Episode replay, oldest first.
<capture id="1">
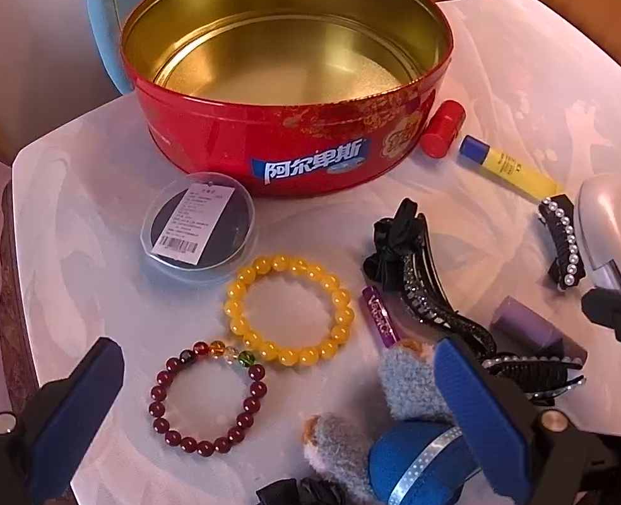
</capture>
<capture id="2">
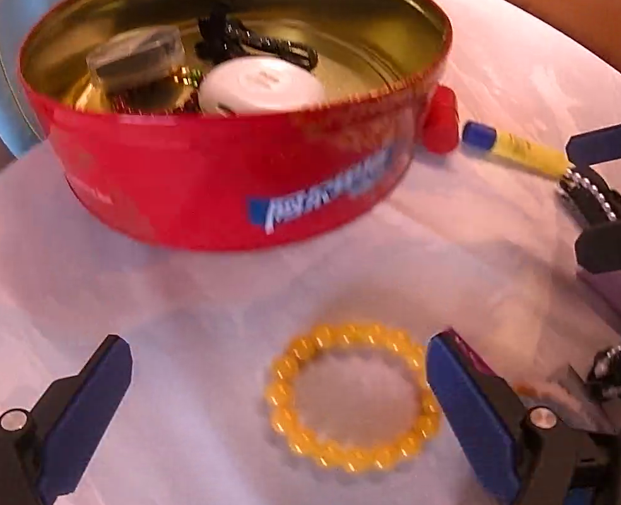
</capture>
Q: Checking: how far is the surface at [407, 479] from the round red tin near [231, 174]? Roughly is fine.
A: 15 cm
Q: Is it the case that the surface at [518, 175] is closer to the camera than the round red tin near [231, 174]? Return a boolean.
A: false
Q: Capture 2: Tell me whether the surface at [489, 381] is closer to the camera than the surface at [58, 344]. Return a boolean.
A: true
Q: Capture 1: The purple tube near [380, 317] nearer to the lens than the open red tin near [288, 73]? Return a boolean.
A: true
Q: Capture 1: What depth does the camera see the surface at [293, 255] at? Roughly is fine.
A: 26 cm
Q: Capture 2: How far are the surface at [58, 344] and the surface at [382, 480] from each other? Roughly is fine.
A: 17 cm
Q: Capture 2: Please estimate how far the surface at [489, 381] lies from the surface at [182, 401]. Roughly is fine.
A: 13 cm
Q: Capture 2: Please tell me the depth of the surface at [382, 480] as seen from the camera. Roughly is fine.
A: 15 cm
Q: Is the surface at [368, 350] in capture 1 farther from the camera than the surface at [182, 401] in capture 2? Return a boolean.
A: true
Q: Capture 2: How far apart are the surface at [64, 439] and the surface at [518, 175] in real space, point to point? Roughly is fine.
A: 29 cm
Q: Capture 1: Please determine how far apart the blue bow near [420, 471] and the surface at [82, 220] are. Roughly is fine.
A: 29 cm
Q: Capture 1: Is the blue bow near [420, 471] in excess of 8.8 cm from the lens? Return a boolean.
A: true
